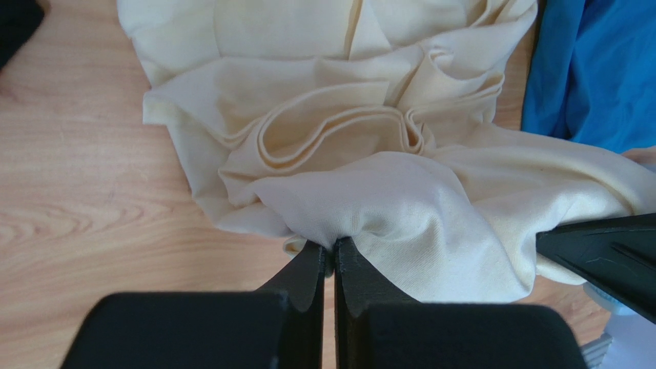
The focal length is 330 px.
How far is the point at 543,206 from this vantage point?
0.17 meters

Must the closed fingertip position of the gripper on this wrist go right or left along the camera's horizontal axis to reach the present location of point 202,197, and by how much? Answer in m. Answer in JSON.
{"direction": "left", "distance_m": 0.086}

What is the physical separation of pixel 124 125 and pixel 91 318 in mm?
200

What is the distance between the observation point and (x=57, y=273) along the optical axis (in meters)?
0.21

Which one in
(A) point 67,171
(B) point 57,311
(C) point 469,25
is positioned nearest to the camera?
(A) point 67,171

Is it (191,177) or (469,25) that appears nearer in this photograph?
(191,177)

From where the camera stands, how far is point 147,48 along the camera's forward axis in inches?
7.22

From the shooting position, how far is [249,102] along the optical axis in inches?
8.17

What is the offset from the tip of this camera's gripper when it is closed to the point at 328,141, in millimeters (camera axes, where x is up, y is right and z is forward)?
(49, -2, 68)

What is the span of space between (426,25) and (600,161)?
0.15 metres

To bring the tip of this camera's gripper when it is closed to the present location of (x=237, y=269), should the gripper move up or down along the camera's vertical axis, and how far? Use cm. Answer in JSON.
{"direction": "down", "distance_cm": 4.7}

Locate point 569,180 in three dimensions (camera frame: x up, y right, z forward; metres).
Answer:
(0.004, 0.132, 0.184)

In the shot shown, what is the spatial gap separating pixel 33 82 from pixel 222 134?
0.10 metres

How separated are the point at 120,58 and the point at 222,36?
0.189 feet

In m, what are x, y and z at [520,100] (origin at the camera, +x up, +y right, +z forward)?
(0.086, 0.186, 0.326)

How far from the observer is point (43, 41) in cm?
16.9

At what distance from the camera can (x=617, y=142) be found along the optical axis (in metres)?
0.36

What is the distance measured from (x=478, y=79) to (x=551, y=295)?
0.42m

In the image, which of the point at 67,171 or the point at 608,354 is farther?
the point at 608,354

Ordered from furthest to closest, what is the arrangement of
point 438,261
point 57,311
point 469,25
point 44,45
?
point 469,25 > point 57,311 > point 44,45 > point 438,261

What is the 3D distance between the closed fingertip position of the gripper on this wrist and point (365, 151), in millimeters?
101

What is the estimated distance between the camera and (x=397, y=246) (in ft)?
0.47

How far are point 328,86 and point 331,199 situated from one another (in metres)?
0.11

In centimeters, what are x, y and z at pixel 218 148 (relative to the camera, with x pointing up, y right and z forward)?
(2.5, -7.2, 21.0)

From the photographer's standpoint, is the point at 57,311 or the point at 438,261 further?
the point at 57,311

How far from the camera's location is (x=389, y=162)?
152 mm

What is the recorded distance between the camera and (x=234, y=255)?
0.26 meters
